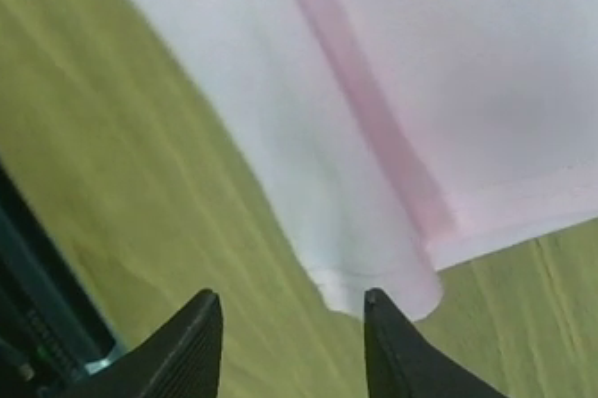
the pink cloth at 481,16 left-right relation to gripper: Right.
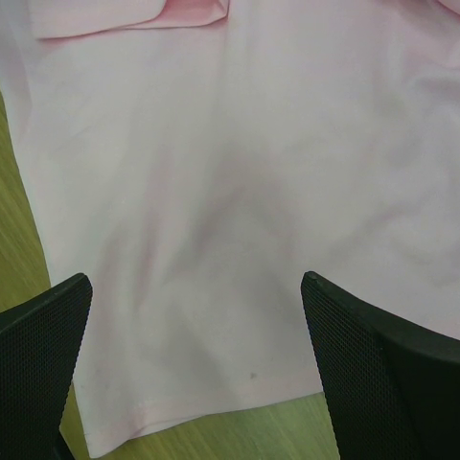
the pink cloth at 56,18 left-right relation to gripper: Left.
